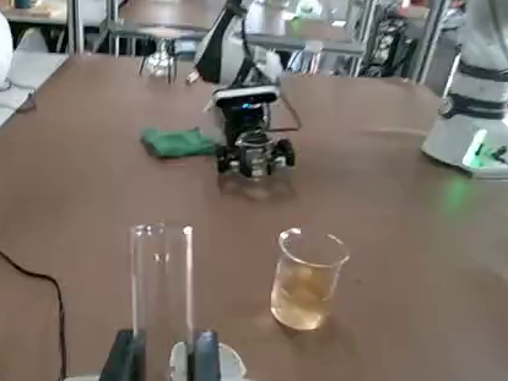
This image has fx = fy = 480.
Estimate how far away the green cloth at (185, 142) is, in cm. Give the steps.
Actual span ≈ 15.1 cm
Edge pixels: (142, 142), (215, 142)
Span in the image = 215 − 142 = 73 px
Depth = focal length × actual span ÷ span in the image = 480 × 15.1 ÷ 73 = 99.3 cm
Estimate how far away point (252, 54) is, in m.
0.987
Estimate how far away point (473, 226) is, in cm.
79.0
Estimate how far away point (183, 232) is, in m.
0.144
